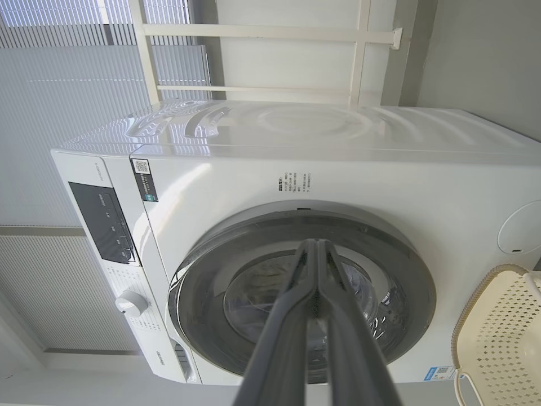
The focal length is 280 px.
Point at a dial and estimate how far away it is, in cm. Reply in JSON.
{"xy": [131, 303], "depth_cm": 48.7}
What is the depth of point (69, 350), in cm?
174.1
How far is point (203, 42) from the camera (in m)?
0.959
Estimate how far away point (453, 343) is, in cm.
51.4
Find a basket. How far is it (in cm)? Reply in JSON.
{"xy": [539, 339], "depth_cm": 50.0}
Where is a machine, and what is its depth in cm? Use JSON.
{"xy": [399, 180], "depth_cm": 38.3}
